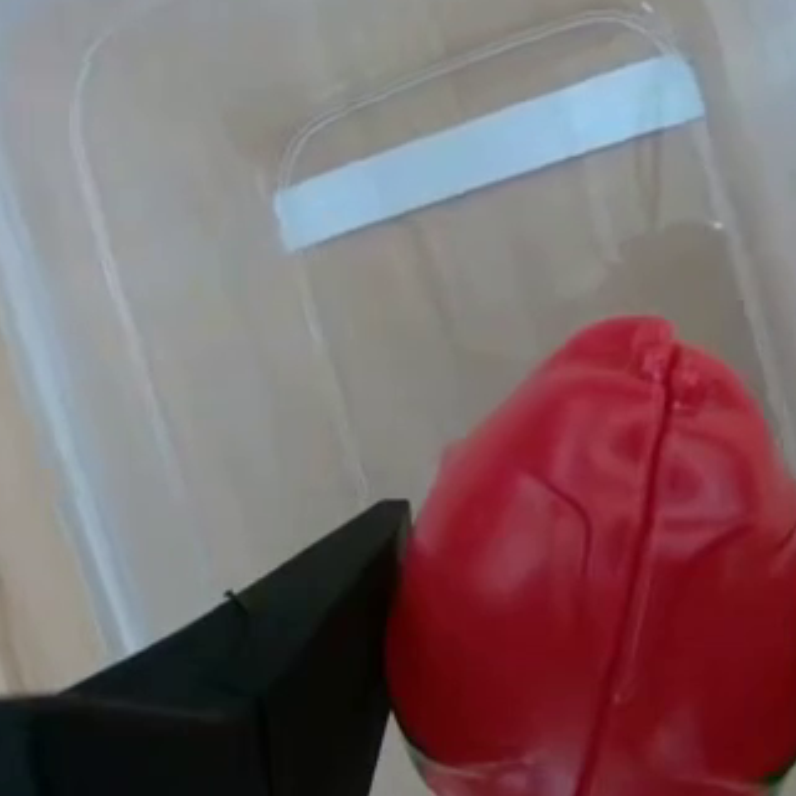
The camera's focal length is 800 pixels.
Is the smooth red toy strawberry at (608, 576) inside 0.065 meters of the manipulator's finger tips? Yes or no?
Yes.
